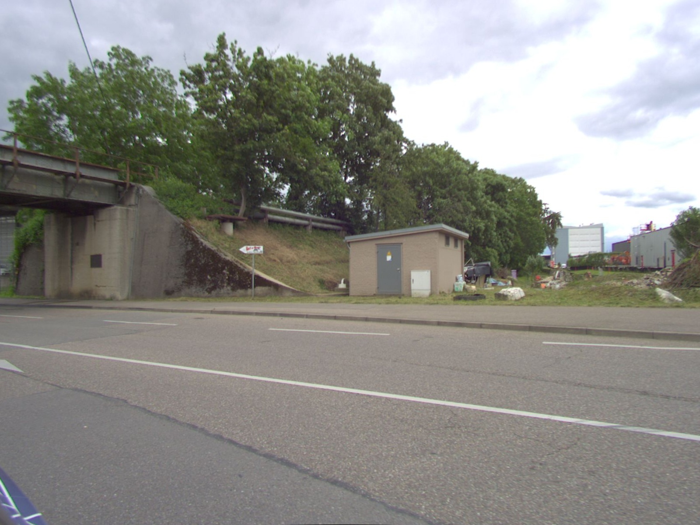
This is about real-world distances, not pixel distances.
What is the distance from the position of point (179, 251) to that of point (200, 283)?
6.30ft

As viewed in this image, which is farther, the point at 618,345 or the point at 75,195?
the point at 75,195

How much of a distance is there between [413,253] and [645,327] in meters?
11.7

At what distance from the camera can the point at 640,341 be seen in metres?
7.50

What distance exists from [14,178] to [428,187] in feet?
120

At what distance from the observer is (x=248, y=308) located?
16.3 meters

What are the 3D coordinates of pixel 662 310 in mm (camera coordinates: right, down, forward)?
(7518, 1134, 10643)

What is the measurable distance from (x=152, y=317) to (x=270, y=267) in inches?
271

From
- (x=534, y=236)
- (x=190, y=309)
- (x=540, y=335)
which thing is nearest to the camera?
(x=540, y=335)

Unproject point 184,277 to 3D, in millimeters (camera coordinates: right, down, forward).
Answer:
(-7525, 654, 19689)

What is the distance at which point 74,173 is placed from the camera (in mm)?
19577

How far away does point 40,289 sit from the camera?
78.6ft

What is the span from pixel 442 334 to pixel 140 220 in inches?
687

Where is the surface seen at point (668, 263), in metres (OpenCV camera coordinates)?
(42.39, 0.13, 58.78)

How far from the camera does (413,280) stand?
62.7 feet

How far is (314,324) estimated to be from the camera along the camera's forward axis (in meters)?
11.9

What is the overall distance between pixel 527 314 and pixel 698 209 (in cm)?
4425

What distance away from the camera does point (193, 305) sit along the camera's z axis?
18.4 metres

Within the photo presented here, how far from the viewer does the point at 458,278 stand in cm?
2287

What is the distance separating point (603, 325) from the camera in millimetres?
8607

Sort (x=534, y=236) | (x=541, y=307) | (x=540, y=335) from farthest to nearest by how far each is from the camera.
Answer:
1. (x=534, y=236)
2. (x=541, y=307)
3. (x=540, y=335)

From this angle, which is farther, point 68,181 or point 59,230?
point 59,230

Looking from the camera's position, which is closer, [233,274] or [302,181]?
[233,274]
